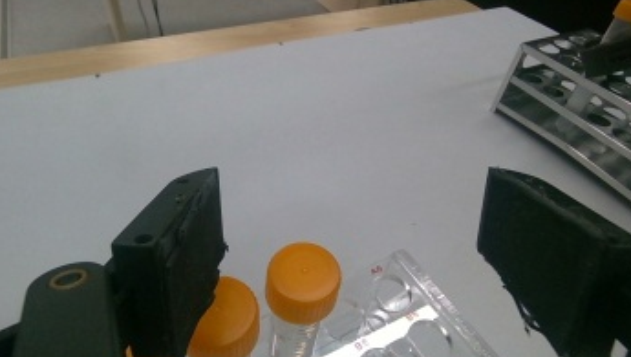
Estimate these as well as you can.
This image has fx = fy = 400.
Question: Along the viewing direction, how far away is the spot at pixel (x=500, y=213)? Use cm. Reply in plain English.
Answer: The camera is separated from the spot at pixel (x=500, y=213) by 9.7 cm.

Question: Along the viewing direction, how far away is the spot at pixel (x=326, y=286)? Use cm. Reply in plain English.
Answer: The camera is separated from the spot at pixel (x=326, y=286) by 10.7 cm.

Question: Along the viewing direction, how far away is the spot at pixel (x=15, y=13)? Use cm. Reply in plain English.
Answer: The camera is separated from the spot at pixel (x=15, y=13) by 195.0 cm.

Question: Along the viewing direction, how far away is the spot at pixel (x=331, y=163)? Use cm. Reply in plain English.
Answer: The camera is separated from the spot at pixel (x=331, y=163) by 32.6 cm.

Question: Along the viewing direction, how far away is the spot at pixel (x=344, y=165)? Use cm. Reply in plain English.
Answer: The camera is separated from the spot at pixel (x=344, y=165) by 32.7 cm.

Question: Along the viewing direction, how far away is the spot at pixel (x=236, y=224)? Use cm. Reply in plain English.
Answer: The camera is separated from the spot at pixel (x=236, y=224) by 27.2 cm.

Question: I need the actual distance from the spot at pixel (x=344, y=165) to the spot at pixel (x=326, y=286), not the on-screen one. Use cm. Reply in plain English.
Answer: The distance from the spot at pixel (x=344, y=165) to the spot at pixel (x=326, y=286) is 22.4 cm.

Question: depth of the spot at pixel (x=620, y=64)
Use cm. Reply in plain English.
Answer: The distance from the camera to the spot at pixel (x=620, y=64) is 30.1 cm.

